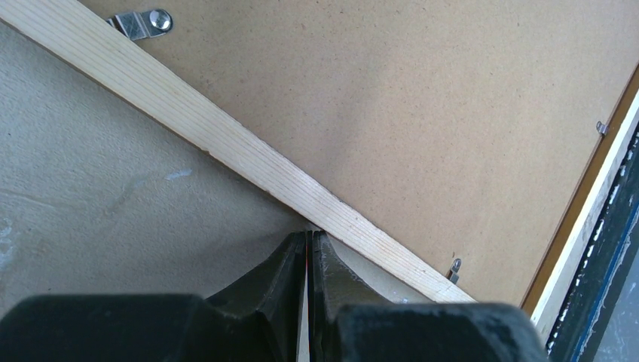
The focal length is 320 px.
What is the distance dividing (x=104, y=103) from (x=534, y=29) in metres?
0.238

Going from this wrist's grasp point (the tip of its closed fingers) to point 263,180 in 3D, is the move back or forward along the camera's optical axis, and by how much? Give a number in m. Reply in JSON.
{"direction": "back", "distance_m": 0.031}

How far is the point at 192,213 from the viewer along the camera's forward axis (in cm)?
12.3

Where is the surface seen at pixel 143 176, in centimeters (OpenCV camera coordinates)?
(-6.3, -0.3, 11.2)

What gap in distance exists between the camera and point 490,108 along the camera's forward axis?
0.194 metres

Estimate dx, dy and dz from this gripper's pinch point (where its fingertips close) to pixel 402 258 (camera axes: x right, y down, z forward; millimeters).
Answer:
(47, 13, 16)

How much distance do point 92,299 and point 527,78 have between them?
249 millimetres

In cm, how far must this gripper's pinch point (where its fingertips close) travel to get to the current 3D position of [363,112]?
6.3

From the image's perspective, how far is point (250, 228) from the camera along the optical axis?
0.446 feet

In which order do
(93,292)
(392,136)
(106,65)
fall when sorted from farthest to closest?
(392,136), (93,292), (106,65)

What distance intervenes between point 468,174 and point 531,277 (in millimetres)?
129

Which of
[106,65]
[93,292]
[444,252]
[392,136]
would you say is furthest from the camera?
[444,252]

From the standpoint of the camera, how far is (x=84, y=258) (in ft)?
0.353

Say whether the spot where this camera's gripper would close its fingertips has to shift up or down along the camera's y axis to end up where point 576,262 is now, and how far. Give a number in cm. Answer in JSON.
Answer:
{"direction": "down", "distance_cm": 5.4}

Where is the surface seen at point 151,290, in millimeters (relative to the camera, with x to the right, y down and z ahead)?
(-65, 40, 121)

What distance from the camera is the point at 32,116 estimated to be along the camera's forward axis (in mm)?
94

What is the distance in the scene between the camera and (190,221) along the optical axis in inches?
4.84

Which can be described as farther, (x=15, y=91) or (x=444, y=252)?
(x=444, y=252)

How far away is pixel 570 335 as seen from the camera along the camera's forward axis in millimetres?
336

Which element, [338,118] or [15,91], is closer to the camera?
[15,91]

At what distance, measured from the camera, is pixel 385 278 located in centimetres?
17.8

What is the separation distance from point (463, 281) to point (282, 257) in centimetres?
15.3

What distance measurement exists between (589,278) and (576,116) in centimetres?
19.6

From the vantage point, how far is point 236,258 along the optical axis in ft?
0.444

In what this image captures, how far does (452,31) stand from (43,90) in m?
0.174

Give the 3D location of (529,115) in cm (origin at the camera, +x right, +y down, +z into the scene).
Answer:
(13.8, -4.6, 21.7)

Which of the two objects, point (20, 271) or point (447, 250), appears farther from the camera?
point (447, 250)
